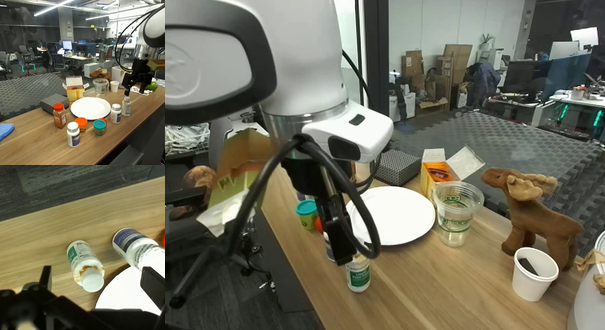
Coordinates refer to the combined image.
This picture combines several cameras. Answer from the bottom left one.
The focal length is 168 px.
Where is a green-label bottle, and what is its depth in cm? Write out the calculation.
Position in the image: (84, 263)
Endpoints: (71, 270), (100, 261)
Apparent size = √((100 - 71)² + (270 - 261)²) = 30 px
Physical size ≈ 3.9 cm
Depth = focal length × physical size / apparent size = 168 × 3.9 / 30 = 21.8 cm
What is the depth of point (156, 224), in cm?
28.3
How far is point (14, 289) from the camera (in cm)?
30.3
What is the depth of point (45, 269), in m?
0.144
